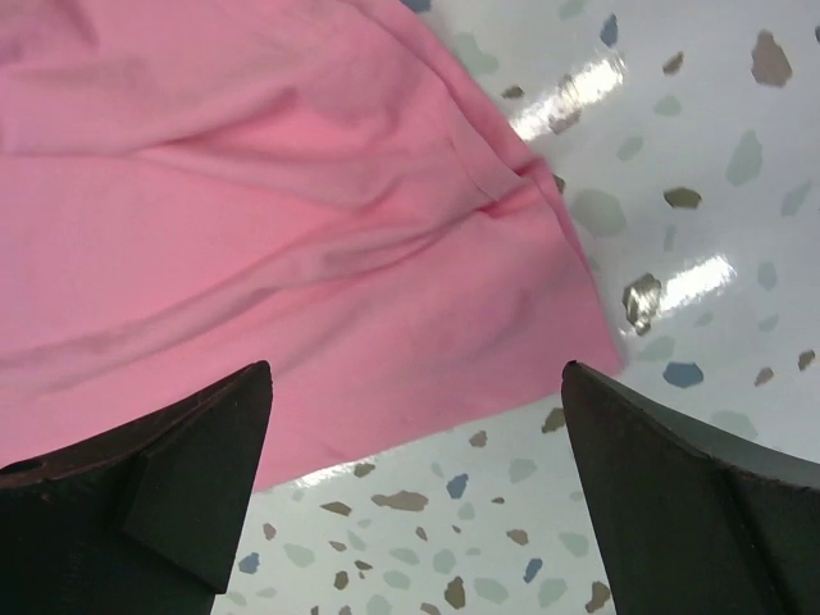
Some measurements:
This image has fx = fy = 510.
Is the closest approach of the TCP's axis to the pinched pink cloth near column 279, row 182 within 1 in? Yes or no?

No.

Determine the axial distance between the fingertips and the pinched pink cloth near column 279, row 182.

About 12.5 cm along the axis.

